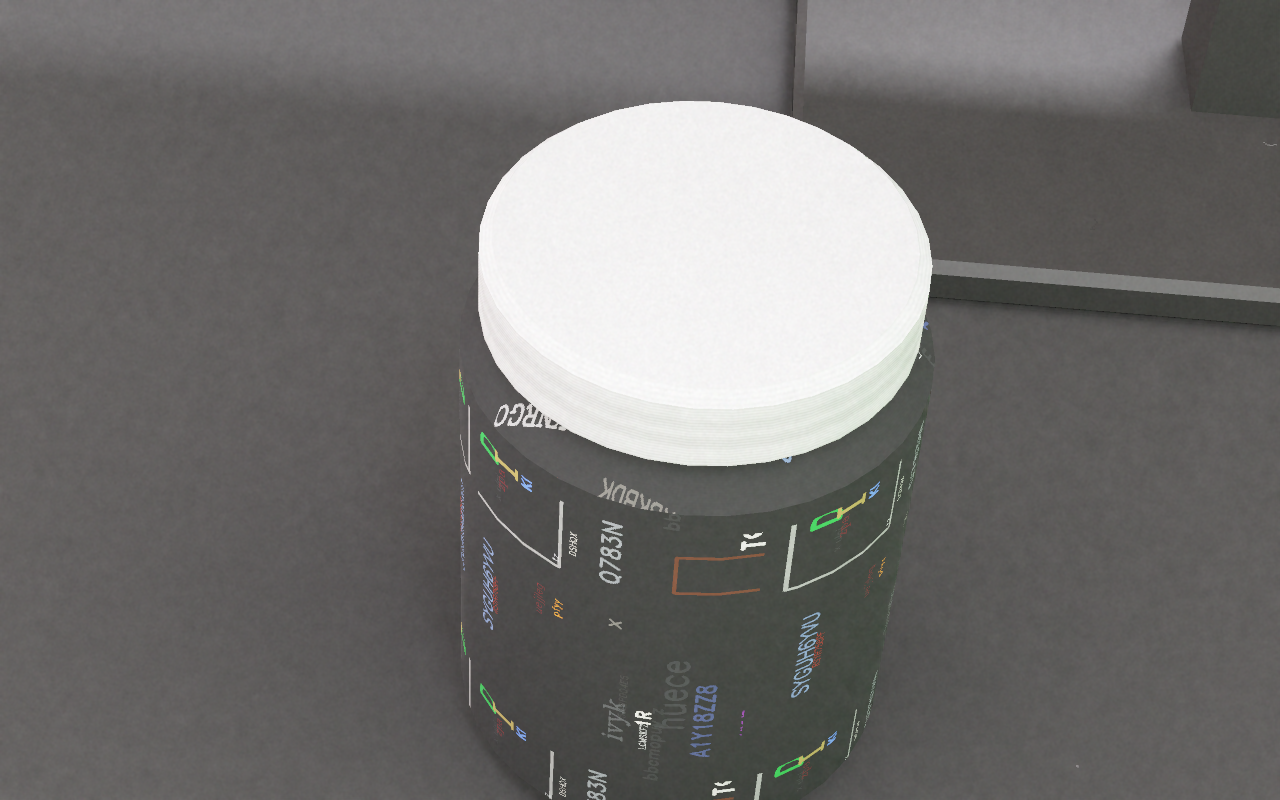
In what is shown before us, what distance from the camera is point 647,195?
0.353 m

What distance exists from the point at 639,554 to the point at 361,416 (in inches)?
4.98

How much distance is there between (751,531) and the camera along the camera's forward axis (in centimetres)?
34.1

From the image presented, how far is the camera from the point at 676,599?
351 millimetres

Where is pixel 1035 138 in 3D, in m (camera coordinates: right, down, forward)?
(0.081, -0.053, 0.509)

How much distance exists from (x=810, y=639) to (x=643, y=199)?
0.227 ft

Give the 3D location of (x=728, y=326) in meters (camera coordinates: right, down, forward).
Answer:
(0.012, -0.010, 0.335)

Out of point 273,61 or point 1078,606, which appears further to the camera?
point 273,61

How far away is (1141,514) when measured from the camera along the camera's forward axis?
451 millimetres

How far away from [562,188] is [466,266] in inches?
5.42

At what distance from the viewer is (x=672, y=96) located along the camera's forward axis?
0.529 metres

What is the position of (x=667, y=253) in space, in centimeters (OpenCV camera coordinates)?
(0.4, -2.0, 34.5)

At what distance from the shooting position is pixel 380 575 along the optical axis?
0.433 metres

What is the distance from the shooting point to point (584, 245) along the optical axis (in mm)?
345

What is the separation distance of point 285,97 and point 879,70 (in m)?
0.125

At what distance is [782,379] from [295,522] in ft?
0.457

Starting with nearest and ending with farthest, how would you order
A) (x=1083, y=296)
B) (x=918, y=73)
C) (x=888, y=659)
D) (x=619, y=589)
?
(x=619, y=589)
(x=888, y=659)
(x=1083, y=296)
(x=918, y=73)

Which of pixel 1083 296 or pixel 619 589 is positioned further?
pixel 1083 296

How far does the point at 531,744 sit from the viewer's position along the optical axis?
389 millimetres

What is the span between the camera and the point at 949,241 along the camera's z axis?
486 mm

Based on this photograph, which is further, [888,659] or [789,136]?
[888,659]

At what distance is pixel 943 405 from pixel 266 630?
0.440 feet

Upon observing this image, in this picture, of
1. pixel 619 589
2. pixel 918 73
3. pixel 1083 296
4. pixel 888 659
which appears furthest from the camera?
pixel 918 73
